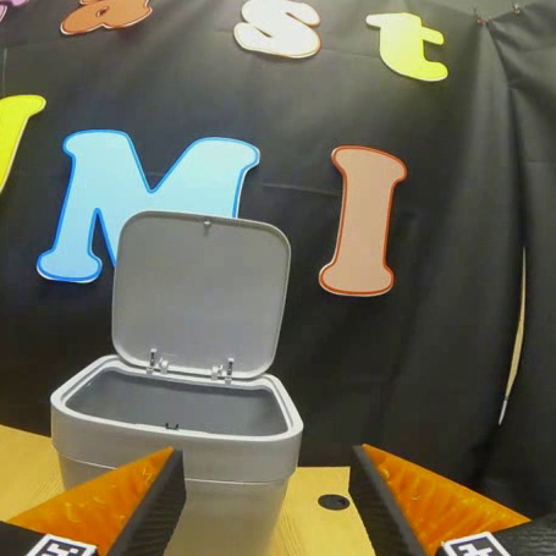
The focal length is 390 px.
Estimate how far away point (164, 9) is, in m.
0.628
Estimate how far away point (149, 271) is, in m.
0.423
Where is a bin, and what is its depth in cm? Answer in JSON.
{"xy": [234, 460], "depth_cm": 24.8}
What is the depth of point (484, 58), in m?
0.712
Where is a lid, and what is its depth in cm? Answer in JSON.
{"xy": [199, 291], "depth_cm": 43.6}
